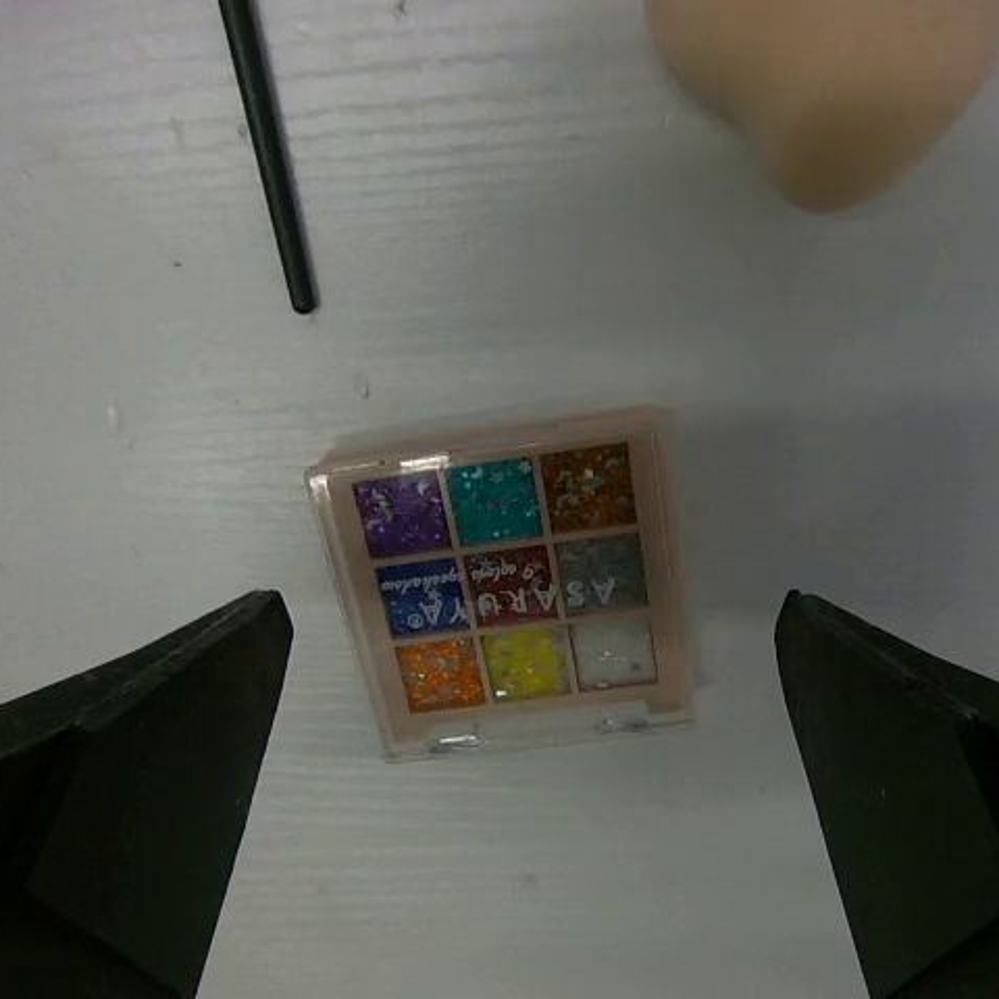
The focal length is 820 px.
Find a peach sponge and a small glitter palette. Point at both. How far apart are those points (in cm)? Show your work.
Peach sponge: at (827, 86), depth ≈ 11.5 cm
Small glitter palette: at (504, 585), depth ≈ 17.2 cm
Difference across the image ≈ 9.0 cm
Depth difference = 17.2 - 11.5 = 5.7 cm
Straight-line distance = sqrt(difference across the image^2 + depth difference^2) = sqrt(9.0^2 + 5.7^2) = 10.7 cm
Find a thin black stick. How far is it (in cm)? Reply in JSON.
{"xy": [267, 157], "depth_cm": 14.7}
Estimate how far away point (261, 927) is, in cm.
21.5
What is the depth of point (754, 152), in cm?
13.9
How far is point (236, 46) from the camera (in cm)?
14.1
